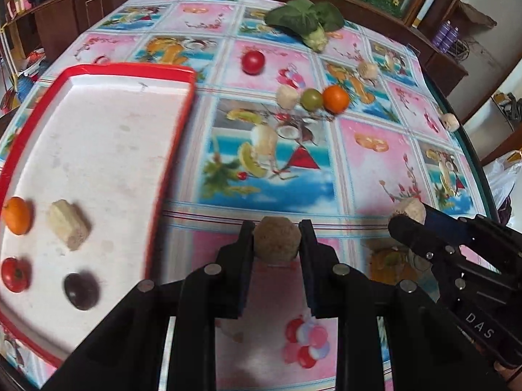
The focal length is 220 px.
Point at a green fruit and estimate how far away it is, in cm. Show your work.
Position in the image: (312, 100)
Edge pixels: (306, 89), (316, 109)
Span in the image = √((316 - 306)² + (109 - 89)²) = 22 px
Actual span ≈ 2.5 cm
Depth = focal length × actual span / span in the image = 220 × 2.5 / 22 = 25.0 cm
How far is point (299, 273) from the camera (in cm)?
15.7
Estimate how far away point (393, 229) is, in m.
0.142
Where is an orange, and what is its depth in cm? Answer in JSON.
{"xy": [336, 100], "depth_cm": 23.8}
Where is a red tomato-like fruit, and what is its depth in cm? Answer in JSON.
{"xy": [253, 60], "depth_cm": 24.8}
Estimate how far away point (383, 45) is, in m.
0.431
